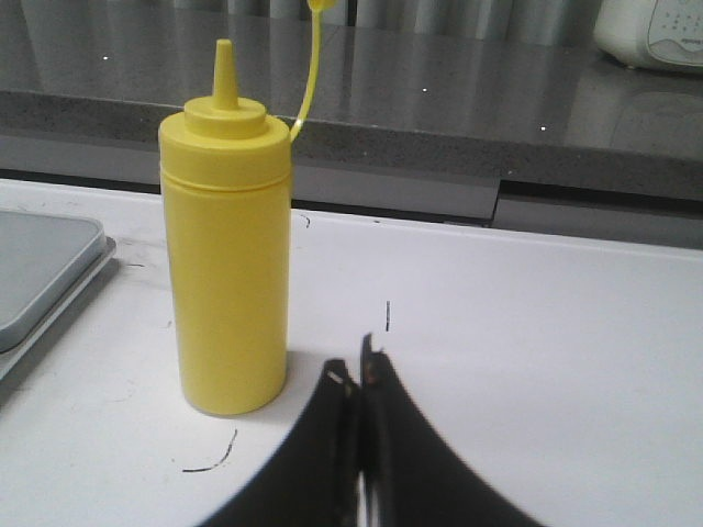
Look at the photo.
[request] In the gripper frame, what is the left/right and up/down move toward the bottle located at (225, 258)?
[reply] Left: 6.2 cm; down: 2.2 cm.
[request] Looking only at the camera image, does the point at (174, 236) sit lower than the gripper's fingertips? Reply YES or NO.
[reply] NO.
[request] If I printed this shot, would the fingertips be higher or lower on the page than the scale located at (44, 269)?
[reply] Lower.
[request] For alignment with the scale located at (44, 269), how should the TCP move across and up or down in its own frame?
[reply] Left: 20.4 cm; down: 6.6 cm.
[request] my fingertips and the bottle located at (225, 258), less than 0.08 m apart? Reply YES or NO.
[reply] NO.
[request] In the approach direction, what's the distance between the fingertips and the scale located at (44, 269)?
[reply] Roughly 23.2 cm.
